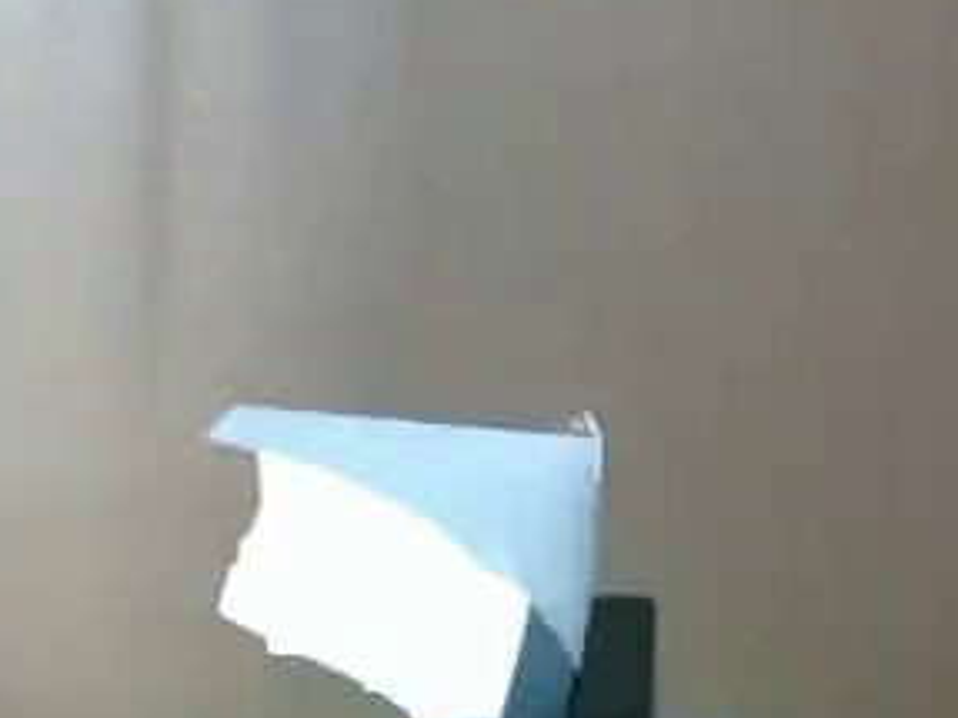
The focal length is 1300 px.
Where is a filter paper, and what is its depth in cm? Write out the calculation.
Pixel: (382, 566)
Edge pixels: (393, 701), (407, 421)
Span in pixels = √((407 - 393)² + (701 - 421)²) = 280 px
Physical span ≈ 3.6 cm
Distance = focal length × physical span / span in pixels = 1300 × 3.6 / 280 = 16.7 cm
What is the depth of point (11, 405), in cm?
52.2
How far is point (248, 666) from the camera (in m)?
0.571
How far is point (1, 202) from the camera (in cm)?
48.1
